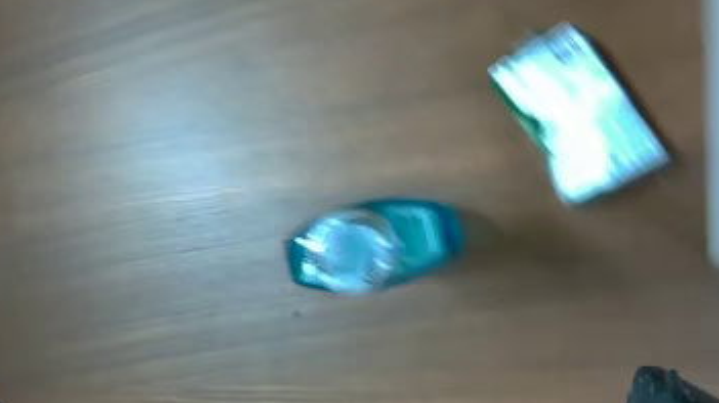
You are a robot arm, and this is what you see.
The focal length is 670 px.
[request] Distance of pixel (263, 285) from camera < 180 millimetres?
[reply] no
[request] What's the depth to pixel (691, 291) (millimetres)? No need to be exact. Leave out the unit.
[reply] 392
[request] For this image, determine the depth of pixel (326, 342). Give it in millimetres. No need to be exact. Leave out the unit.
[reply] 432
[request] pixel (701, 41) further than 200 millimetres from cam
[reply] yes
